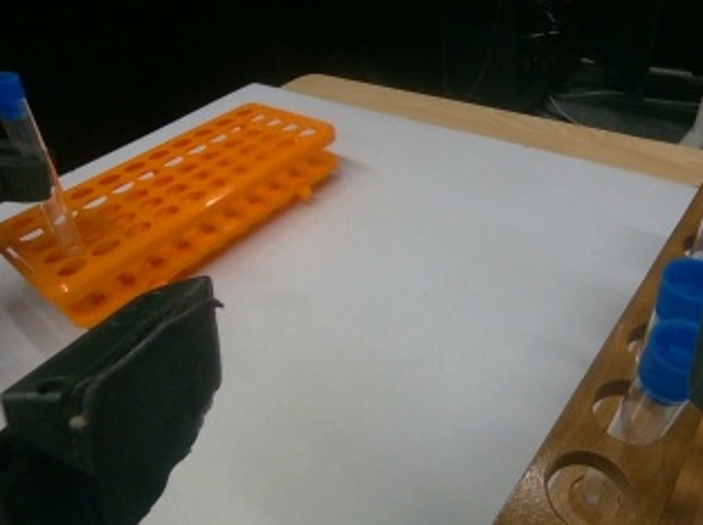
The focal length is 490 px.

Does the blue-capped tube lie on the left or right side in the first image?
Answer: left
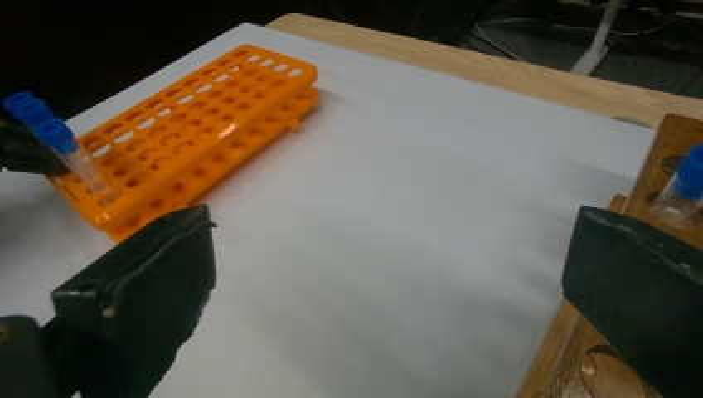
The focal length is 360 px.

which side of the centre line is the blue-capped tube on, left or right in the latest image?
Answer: left
